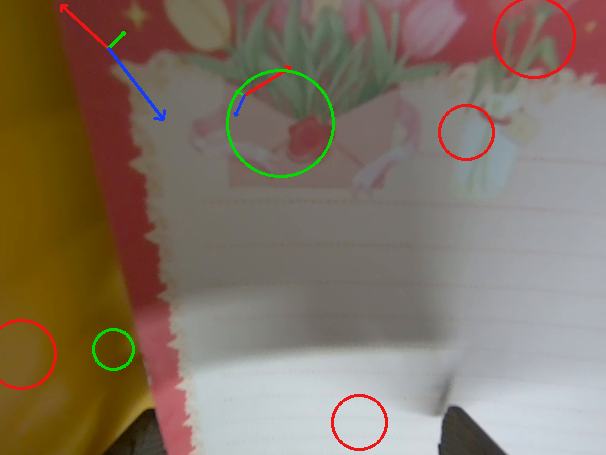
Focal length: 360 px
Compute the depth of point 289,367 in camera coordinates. roughly 9.1 cm
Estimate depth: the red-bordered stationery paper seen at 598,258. roughly 7.3 cm
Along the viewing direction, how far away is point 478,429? roughly 8.4 cm
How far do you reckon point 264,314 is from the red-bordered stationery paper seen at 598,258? roughly 6.9 cm
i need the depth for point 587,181 roughly 6.5 cm
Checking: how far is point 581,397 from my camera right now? roughly 9.4 cm
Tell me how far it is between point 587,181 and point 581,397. roughly 5.9 cm
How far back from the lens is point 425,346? roughly 8.6 cm
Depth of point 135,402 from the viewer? roughly 9.6 cm
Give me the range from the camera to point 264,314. roughly 8.3 cm
